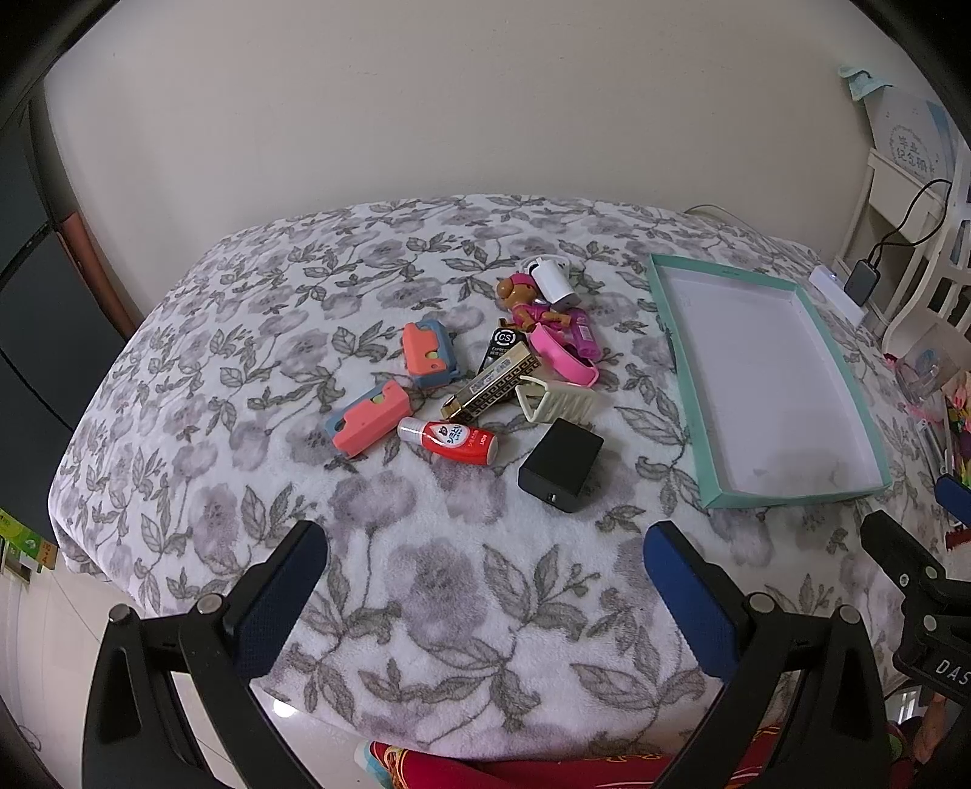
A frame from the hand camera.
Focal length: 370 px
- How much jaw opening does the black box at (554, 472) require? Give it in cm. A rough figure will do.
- 4 cm
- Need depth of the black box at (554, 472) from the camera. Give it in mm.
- 234 mm
